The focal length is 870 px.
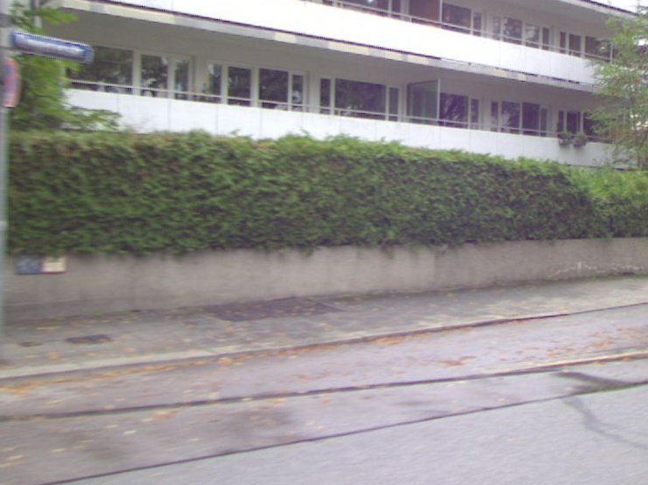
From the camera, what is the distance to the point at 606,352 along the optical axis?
884 centimetres

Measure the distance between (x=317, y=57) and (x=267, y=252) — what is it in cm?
1327

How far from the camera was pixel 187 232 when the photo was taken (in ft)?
35.4

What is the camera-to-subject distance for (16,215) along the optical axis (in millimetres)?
9643

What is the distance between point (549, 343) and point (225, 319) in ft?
12.0

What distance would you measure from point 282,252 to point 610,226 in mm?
7358

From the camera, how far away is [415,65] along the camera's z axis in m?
25.0

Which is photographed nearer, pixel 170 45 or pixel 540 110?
pixel 170 45

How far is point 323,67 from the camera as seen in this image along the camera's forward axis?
23.9 meters

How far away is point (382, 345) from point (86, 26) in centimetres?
1376

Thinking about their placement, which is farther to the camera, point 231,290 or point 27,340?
point 231,290

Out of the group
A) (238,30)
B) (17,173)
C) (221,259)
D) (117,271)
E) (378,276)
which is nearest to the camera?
(17,173)

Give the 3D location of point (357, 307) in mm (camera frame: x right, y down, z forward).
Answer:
(437, 805, 11202)

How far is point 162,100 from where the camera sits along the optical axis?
777 inches

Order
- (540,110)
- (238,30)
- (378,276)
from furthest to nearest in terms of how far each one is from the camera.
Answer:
(540,110)
(238,30)
(378,276)

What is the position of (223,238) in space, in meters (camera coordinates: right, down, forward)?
(-1.25, -0.06, 11.09)

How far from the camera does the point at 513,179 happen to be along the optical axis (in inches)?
557

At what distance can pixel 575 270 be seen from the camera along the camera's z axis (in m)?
15.3

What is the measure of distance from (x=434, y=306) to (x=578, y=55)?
63.1 feet

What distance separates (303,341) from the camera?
9124mm

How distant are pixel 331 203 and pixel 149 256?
8.76ft

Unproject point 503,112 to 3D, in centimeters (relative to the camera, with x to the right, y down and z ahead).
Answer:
(600, -418, 2835)
